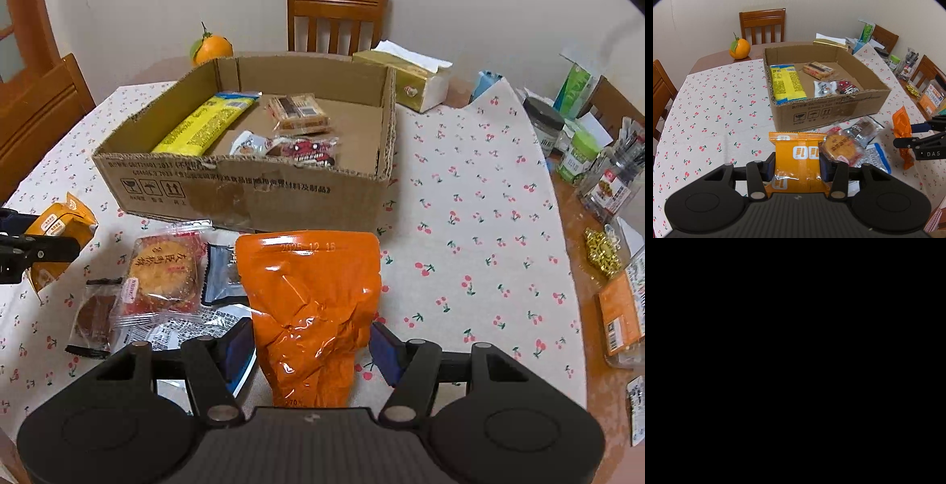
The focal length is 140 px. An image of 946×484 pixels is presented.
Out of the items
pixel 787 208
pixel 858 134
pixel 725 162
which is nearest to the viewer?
pixel 787 208

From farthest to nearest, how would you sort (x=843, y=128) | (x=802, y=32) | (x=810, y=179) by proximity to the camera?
(x=802, y=32) > (x=843, y=128) > (x=810, y=179)

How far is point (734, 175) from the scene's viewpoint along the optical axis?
3.34 inches

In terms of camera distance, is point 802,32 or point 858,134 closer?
point 858,134

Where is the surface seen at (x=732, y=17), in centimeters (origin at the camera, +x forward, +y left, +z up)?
(78.7, 55.4, 88.7)

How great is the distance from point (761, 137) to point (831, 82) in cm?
20.1

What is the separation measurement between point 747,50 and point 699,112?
0.925 feet

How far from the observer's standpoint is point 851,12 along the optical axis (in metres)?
0.975

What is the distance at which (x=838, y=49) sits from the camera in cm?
39.4

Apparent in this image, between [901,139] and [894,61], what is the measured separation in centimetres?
48.7

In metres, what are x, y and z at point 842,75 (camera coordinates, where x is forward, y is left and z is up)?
(0.372, -0.132, 0.140)

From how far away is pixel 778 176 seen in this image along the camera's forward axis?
0.409 feet

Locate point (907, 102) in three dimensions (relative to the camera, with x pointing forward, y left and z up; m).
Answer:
(0.353, -0.378, 0.073)

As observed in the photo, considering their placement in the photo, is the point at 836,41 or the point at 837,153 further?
the point at 836,41

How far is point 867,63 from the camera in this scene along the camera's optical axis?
476mm

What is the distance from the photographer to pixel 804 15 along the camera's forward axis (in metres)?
0.961

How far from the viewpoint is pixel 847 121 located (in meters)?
0.280

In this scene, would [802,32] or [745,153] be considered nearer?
[745,153]

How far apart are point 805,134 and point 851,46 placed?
2.335 feet

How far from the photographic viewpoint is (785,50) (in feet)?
1.175

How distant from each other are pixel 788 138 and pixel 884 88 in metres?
0.255

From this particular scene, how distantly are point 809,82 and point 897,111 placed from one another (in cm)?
21.7

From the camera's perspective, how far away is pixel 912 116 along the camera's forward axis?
0.315 m
